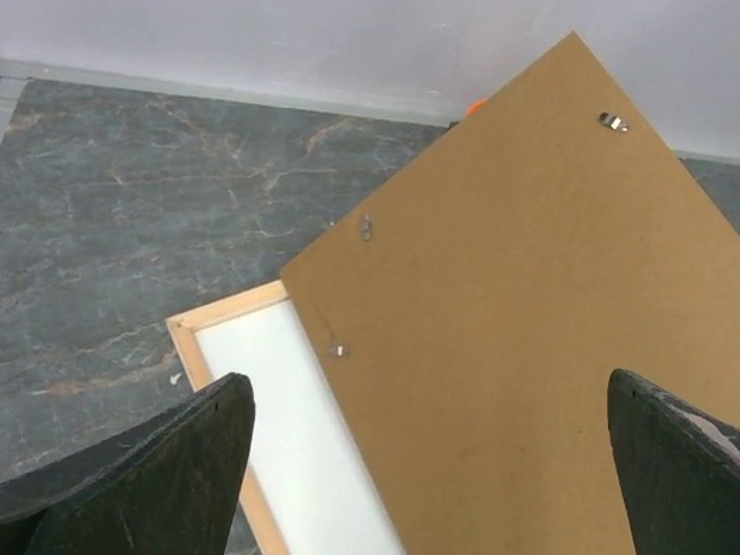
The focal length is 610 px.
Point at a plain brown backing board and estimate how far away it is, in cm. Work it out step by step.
Pixel: (540, 266)
Edges: (391, 517), (739, 237)
Span in the image = √((739 - 391)² + (517 - 237)²) = 447 px
Actual span ≈ 30.2 cm
Distance from the camera = focal length × actual span / span in the image = 610 × 30.2 / 447 = 41.2 cm
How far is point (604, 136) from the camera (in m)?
0.409
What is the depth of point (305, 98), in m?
0.668
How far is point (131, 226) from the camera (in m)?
0.543
